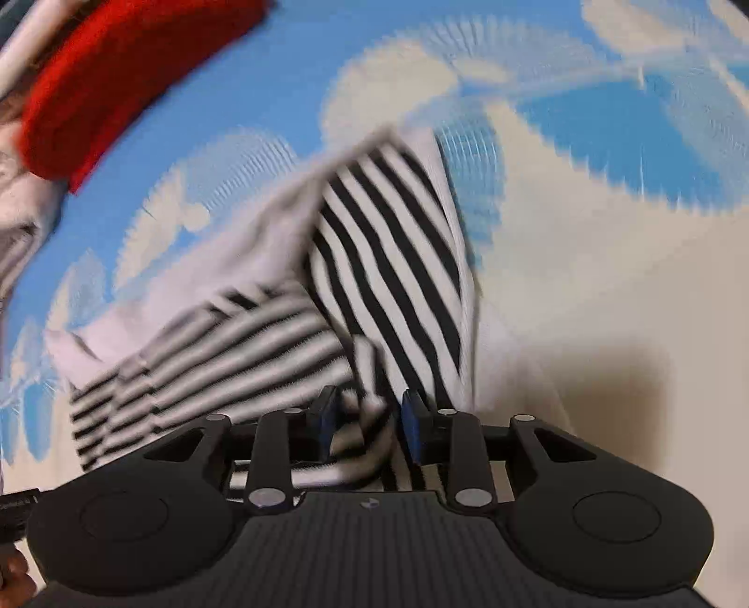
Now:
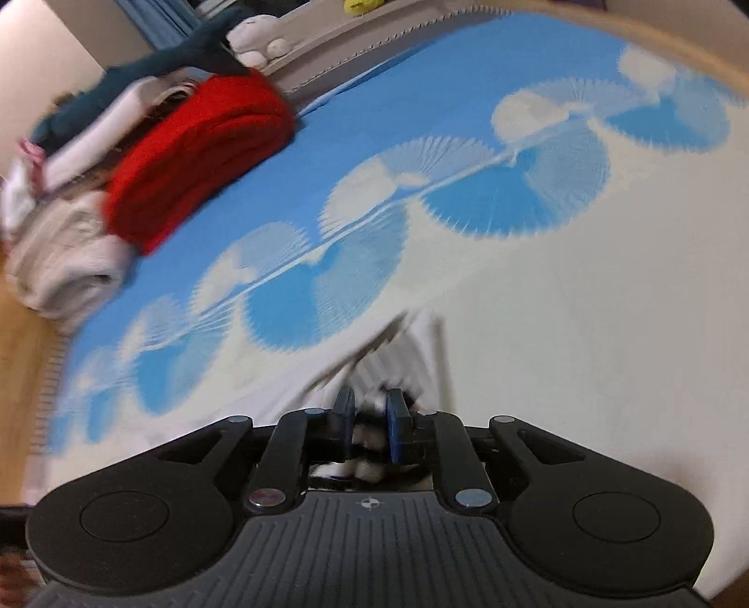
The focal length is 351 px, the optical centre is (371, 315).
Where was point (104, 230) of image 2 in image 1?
[20, 169]
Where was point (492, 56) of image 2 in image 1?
out of view
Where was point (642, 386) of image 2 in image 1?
out of view
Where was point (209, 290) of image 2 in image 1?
[142, 241]
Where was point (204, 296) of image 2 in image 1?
[136, 250]
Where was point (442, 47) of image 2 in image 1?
out of view
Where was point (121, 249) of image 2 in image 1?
[42, 190]
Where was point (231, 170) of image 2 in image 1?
[177, 66]
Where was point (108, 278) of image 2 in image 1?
[32, 228]
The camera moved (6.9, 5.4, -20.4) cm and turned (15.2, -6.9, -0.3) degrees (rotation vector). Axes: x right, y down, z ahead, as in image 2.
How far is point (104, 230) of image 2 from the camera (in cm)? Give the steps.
In image 1: (20, 169)
Lens distortion: too large to triangulate
Depth by eye ≈ 79.5 cm
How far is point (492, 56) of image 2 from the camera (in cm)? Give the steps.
In image 1: out of view, so can't triangulate
Depth by eye ≈ 57.8 cm
